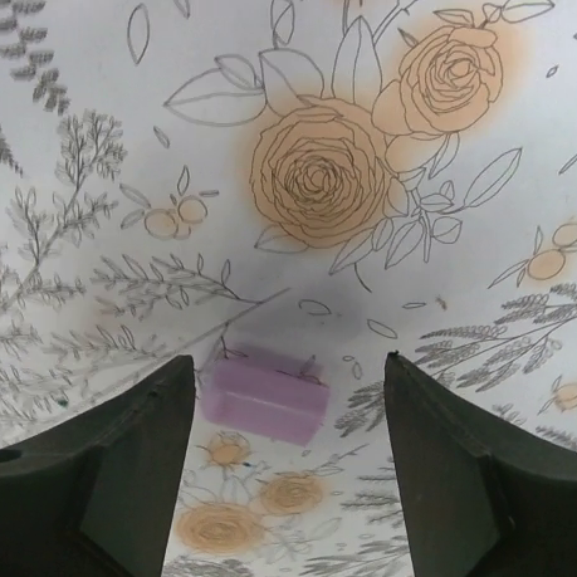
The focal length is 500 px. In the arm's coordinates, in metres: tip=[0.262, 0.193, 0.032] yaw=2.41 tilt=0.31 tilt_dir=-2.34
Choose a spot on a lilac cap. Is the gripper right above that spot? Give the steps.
Lilac cap: at (250, 399)
Where the gripper would land: (290, 329)
Gap right in the image ≈ -0.014 m
Gap up in the image ≈ -0.016 m
Image right, in the arm's axes = (cos(yaw), sin(yaw)) = (cos(2.41), sin(2.41)) = (-0.744, 0.668)
Image up, in the arm's axes = (-sin(yaw), cos(yaw)) = (-0.668, -0.744)
Move = gap right × image right + gap up × image up = -0.014 × (-0.744, 0.668) + (-0.016) × (-0.668, -0.744) = (0.021, 0.003) m
Goal = tip + move = (0.262, 0.193) + (0.021, 0.003) = (0.283, 0.196) m
Length of the move = √(0.021² + 0.003²) = 0.021 m
Lined up (within 0.02 m)? 0.021 ≥ 0.02, so no
